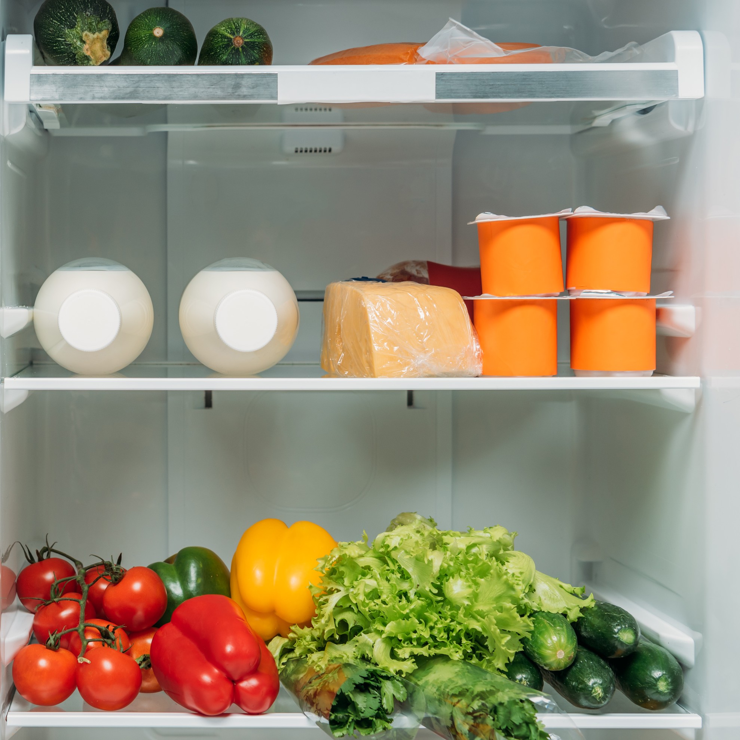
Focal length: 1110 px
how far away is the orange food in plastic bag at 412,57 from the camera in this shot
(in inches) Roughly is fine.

35

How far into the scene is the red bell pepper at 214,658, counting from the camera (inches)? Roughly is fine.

32

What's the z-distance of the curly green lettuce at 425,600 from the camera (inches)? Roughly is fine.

32

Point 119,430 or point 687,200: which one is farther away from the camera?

point 119,430

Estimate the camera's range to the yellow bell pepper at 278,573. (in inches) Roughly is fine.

35

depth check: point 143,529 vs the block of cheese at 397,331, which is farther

point 143,529

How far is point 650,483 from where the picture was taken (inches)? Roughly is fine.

37

